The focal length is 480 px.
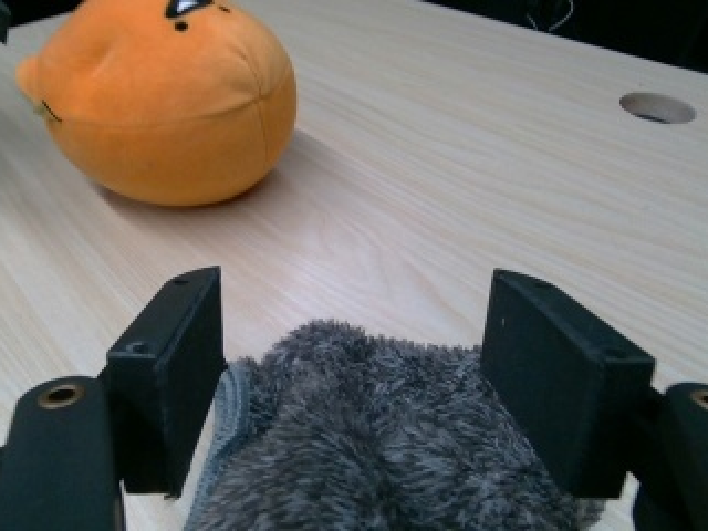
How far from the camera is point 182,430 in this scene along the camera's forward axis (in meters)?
0.07

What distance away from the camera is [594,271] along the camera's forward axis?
0.822 feet

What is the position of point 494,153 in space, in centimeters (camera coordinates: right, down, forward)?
(9.1, -7.3, 32.6)

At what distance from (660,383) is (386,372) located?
11.5cm

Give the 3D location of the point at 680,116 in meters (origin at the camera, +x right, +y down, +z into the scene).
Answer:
(0.233, -0.108, 0.369)

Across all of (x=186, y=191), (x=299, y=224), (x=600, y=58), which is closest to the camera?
(x=186, y=191)

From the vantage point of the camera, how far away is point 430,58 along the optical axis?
43.7cm

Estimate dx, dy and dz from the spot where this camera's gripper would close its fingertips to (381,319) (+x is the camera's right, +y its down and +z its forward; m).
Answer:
(0.014, 0.018, 0.110)

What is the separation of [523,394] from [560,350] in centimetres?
1.5

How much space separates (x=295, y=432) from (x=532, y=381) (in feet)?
0.20

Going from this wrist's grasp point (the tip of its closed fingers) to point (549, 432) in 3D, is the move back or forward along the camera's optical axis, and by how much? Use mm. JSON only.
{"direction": "back", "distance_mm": 30}

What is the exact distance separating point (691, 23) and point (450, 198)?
1.59 metres

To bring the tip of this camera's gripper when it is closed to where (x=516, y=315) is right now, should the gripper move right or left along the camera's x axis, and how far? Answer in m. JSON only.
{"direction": "right", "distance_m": 0.033}

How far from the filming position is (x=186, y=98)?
0.690 feet

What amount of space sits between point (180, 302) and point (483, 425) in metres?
0.11

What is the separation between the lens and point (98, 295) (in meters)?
0.23

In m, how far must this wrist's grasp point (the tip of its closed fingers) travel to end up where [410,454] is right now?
0.05

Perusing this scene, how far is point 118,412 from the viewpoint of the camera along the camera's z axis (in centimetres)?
6.6

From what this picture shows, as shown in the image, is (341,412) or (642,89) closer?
(341,412)

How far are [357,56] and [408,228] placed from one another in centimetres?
24.1

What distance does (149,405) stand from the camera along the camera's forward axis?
0.07m

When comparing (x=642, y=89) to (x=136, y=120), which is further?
(x=642, y=89)

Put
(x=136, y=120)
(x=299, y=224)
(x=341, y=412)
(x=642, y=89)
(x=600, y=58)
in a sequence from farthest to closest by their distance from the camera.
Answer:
(x=600, y=58) → (x=642, y=89) → (x=299, y=224) → (x=136, y=120) → (x=341, y=412)

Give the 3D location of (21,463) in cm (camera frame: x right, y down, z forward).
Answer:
(-3.6, 2.2, 4.9)

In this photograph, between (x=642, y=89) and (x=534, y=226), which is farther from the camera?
(x=642, y=89)

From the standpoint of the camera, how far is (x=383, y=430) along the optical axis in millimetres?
148

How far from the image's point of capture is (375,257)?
0.825ft
